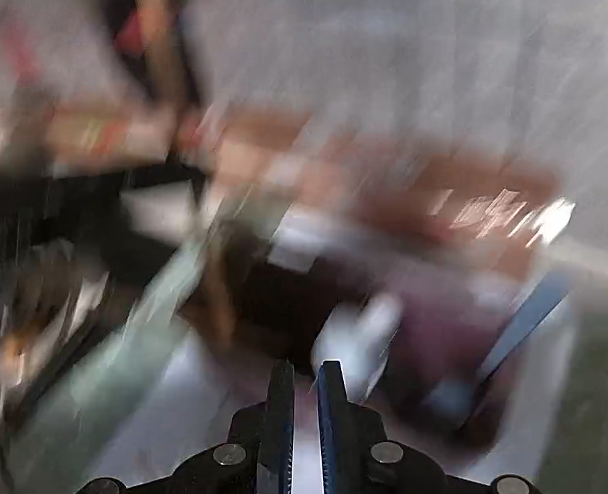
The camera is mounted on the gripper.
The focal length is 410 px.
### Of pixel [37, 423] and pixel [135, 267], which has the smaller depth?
I'd say pixel [37, 423].

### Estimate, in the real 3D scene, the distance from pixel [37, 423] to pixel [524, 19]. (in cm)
Roughly 47.6 cm.

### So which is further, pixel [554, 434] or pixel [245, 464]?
Pixel [554, 434] is deeper.

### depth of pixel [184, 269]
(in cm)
39.0 cm, roughly.

